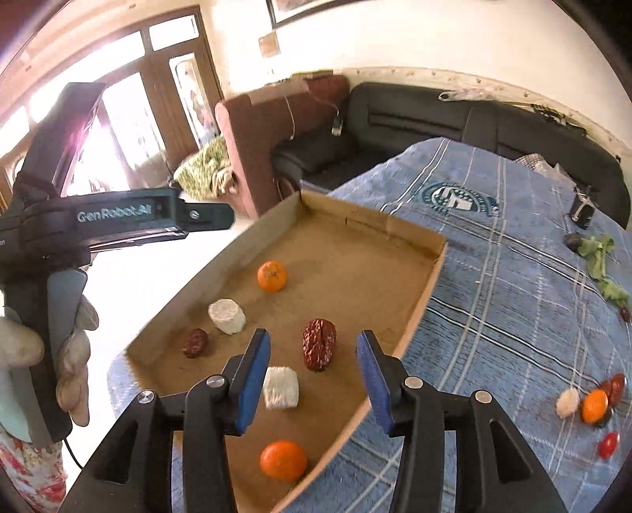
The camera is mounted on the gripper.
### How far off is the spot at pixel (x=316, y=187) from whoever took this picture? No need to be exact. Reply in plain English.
Its depth is about 1.2 m.

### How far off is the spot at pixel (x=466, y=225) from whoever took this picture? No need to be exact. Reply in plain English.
Its depth is about 0.3 m.

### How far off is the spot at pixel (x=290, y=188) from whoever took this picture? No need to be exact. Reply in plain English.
Its depth is about 1.4 m.

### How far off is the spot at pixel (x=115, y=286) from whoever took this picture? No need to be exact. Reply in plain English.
Its depth is about 1.6 m.

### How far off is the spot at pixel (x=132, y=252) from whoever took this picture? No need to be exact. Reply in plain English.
Its depth is about 1.9 m.

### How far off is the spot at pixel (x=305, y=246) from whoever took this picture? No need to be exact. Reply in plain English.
Its depth is about 0.3 m.

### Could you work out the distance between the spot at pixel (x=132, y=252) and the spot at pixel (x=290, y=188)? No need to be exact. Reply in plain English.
Straight line: 1.7 m.

